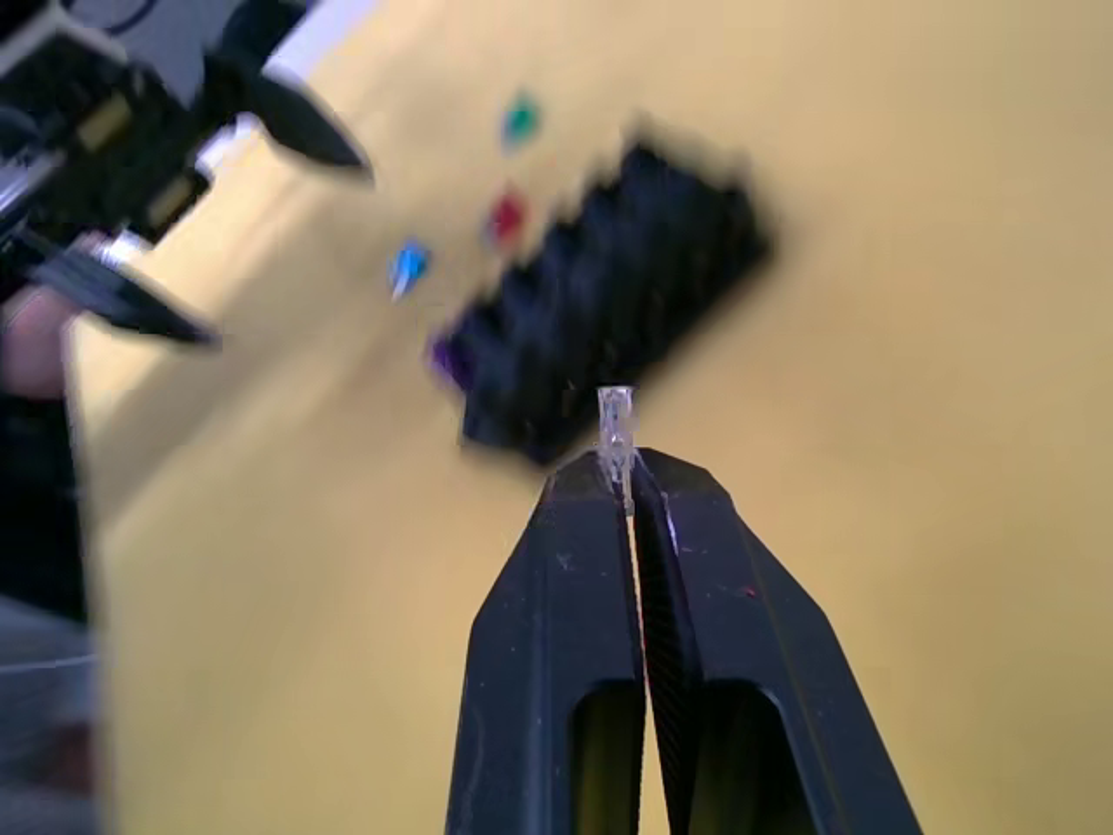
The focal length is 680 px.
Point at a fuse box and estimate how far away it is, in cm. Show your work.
Location: (600, 296)
Endpoints: (463, 431), (719, 183)
Apparent size = √((719 − 463)² + (431 − 183)²) = 356 px
Actual size ≈ 10.6 cm
Distance from the camera = focal length × actual size ÷ apparent size = 680 × 10.6 ÷ 356 = 20.2 cm
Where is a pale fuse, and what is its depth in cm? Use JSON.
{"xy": [616, 420], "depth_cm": 10.0}
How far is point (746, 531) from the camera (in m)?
0.074
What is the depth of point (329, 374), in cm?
29.0
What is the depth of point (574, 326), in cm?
19.6
